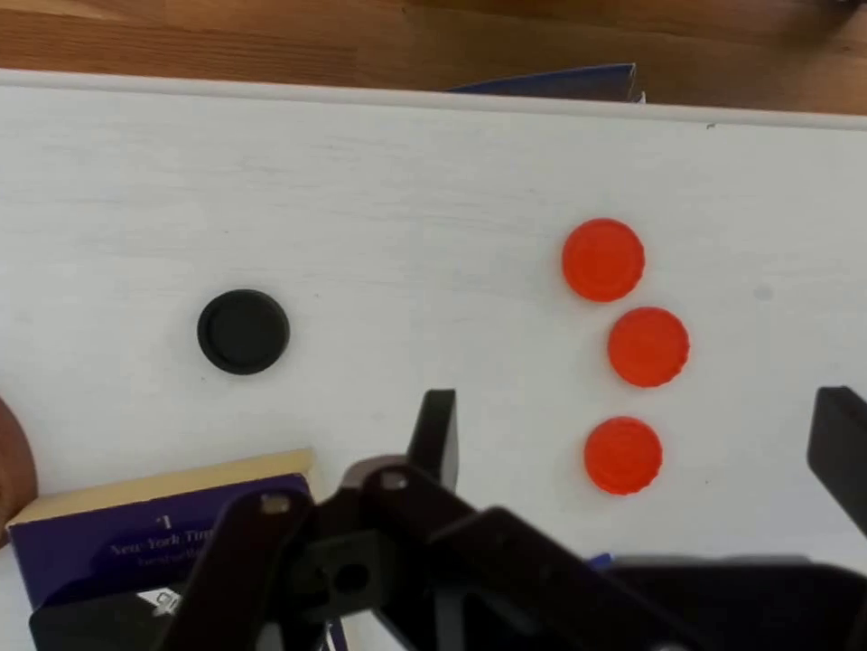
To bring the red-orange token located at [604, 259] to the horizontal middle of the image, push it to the left.
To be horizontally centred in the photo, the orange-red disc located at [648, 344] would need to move left.
